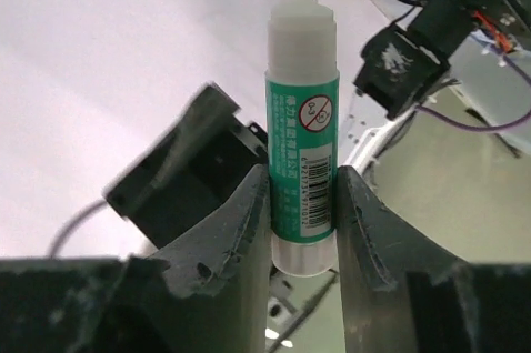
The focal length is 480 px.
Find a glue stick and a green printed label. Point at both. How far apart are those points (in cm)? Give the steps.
Glue stick: at (301, 29), depth ≈ 11.3 cm
Green printed label: at (301, 104), depth ≈ 11.8 cm
Offset in the image plane ≈ 1.8 cm
Depth offset = 11.8 − 11.3 = 0.5 cm
Total distance = √(offset in the image plane² + depth offset²) = √(1.8² + 0.5²) = 1.9 cm
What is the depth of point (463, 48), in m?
0.703
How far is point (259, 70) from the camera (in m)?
0.824
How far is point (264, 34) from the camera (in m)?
0.807
